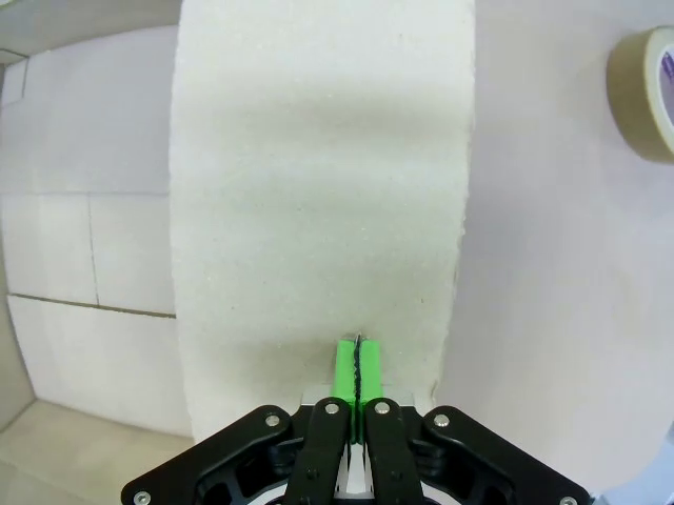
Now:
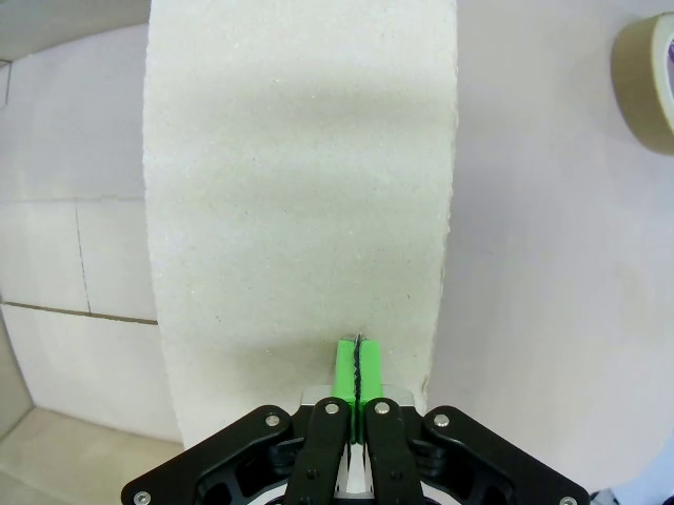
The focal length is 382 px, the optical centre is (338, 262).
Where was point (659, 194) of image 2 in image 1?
[652, 201]
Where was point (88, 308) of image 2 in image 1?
[97, 301]
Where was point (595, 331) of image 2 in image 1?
[590, 333]
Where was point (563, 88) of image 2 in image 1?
[562, 99]
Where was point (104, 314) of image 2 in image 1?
[113, 307]
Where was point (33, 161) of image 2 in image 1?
[47, 154]
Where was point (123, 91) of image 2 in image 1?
[142, 89]
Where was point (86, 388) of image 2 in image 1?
[91, 381]
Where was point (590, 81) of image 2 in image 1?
[587, 93]
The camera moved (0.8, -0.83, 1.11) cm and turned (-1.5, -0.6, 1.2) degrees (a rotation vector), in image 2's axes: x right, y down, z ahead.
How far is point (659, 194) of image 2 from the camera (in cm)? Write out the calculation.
Match in image 1: (652, 201)
Lens distortion: too large to triangulate
Depth: about 23.0 cm
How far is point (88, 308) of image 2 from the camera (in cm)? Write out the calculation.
Match in image 1: (97, 301)
Lens distortion: too large to triangulate
Depth: about 26.4 cm
